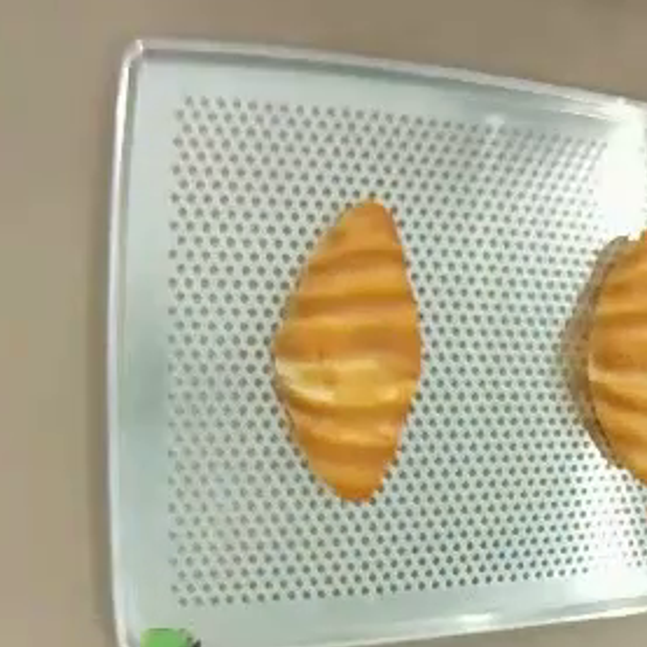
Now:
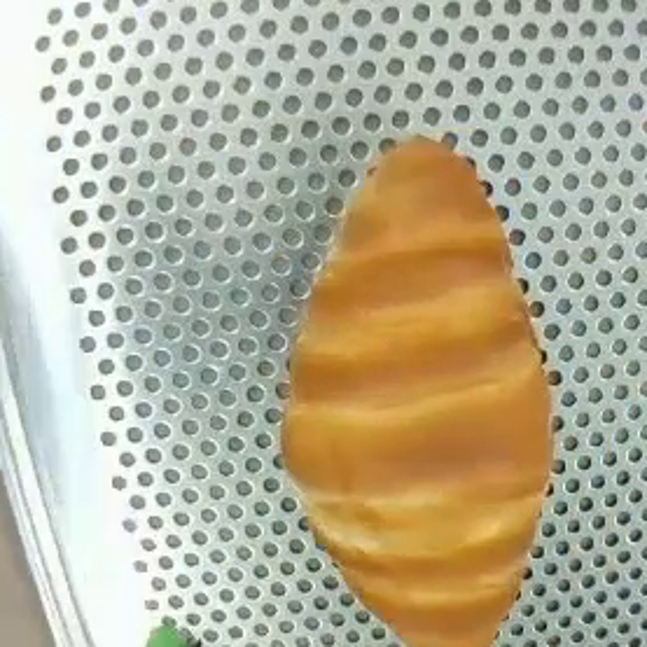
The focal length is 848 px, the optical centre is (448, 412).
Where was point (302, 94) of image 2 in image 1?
[310, 173]
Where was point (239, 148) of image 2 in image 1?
[275, 194]
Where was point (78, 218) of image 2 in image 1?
[182, 212]
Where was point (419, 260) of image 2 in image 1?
[367, 253]
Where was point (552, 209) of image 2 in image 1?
[425, 252]
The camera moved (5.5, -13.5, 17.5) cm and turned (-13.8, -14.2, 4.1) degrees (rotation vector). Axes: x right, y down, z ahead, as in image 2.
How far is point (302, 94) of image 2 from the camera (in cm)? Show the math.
In image 1: (310, 173)
Lens distortion: too large to triangulate
Depth ≈ 20.9 cm
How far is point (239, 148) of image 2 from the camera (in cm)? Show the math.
In image 1: (275, 194)
Lens distortion: too large to triangulate
Depth ≈ 21.2 cm
